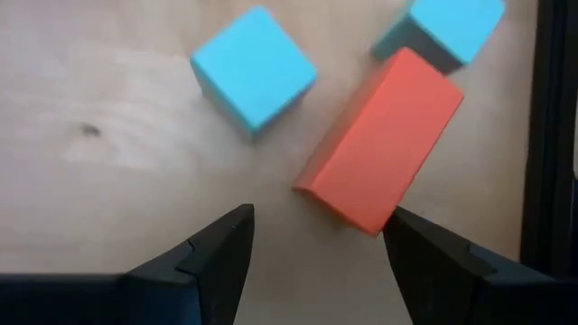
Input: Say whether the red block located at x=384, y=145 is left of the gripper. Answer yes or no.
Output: No.
